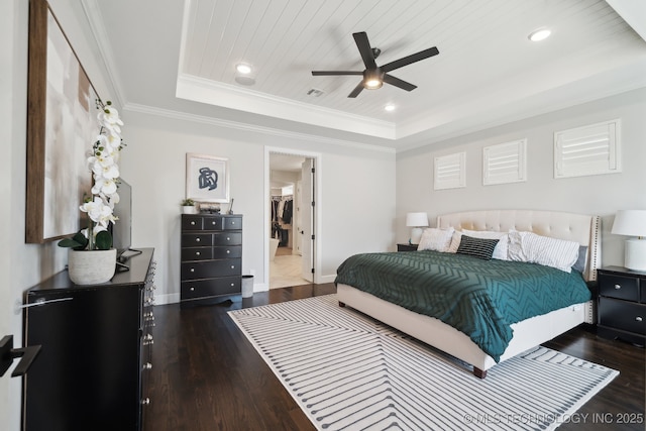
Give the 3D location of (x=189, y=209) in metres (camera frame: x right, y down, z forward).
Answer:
(-1.78, -0.08, 3.80)

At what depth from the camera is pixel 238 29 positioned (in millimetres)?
2564

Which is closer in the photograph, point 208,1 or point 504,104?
point 208,1

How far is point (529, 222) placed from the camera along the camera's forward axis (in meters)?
3.73

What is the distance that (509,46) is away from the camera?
2.80 metres

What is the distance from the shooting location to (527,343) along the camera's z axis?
92.4 inches

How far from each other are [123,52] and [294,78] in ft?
5.63

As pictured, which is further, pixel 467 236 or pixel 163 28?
pixel 467 236

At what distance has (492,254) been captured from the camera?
3.44 metres

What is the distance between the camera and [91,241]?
1.38 metres

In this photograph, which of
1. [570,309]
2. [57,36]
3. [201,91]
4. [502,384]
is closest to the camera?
[57,36]

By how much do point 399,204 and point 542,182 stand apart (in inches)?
98.7

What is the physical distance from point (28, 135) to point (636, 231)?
443cm

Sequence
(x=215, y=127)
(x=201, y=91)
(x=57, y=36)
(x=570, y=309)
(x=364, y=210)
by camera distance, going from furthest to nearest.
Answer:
1. (x=364, y=210)
2. (x=215, y=127)
3. (x=201, y=91)
4. (x=570, y=309)
5. (x=57, y=36)

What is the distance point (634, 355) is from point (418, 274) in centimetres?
191

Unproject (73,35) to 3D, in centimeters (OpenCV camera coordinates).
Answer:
(-157, -113, 179)

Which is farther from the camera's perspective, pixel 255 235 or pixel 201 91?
pixel 255 235

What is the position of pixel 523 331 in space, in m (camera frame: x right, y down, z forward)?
(1.61, 0.93, 2.29)

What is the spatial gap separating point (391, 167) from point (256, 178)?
9.31 feet

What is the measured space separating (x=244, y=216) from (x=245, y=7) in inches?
108

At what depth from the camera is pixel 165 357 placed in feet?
7.80

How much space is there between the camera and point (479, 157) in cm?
441

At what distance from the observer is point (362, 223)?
18.1ft
